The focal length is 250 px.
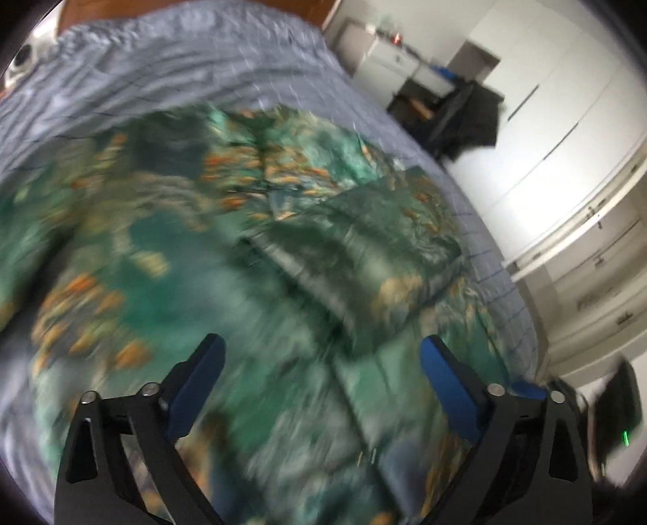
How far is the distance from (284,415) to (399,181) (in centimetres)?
32.8

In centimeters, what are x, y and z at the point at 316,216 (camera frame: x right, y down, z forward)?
(-0.7, -5.0, 23.5)

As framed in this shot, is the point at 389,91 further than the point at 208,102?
Yes

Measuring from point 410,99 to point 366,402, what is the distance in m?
2.09

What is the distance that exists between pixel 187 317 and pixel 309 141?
28.4 centimetres

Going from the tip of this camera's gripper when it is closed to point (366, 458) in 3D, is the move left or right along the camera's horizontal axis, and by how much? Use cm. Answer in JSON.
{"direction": "right", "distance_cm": 3.3}

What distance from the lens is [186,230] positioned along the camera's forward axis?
0.19 metres

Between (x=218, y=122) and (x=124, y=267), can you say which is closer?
(x=124, y=267)

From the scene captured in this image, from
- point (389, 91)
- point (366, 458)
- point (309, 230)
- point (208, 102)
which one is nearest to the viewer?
point (366, 458)

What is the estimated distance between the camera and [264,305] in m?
0.18

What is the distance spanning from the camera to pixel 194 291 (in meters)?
0.16

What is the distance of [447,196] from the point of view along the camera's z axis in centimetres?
44.5

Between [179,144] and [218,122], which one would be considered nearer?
[179,144]

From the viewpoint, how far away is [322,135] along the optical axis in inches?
13.39

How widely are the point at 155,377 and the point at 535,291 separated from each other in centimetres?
216.3

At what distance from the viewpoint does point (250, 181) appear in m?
0.25

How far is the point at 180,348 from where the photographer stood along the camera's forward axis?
13.9 centimetres

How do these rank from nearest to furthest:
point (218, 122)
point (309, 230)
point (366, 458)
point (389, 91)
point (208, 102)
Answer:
point (366, 458) < point (309, 230) < point (218, 122) < point (208, 102) < point (389, 91)

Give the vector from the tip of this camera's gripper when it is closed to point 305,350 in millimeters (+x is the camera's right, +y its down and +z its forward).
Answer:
(-12, 25, 45)

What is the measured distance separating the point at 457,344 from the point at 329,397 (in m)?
0.18

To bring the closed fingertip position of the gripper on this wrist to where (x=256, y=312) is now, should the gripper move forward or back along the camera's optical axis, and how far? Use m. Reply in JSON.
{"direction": "forward", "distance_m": 0.045}

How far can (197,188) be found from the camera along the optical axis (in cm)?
21.5

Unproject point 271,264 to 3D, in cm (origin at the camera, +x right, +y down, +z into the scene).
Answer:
(-4.3, -0.4, 20.3)

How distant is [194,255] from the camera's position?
0.18 metres

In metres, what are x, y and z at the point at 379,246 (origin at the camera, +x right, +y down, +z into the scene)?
(0.057, -0.023, 0.247)

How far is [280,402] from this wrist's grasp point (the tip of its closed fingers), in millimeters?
63
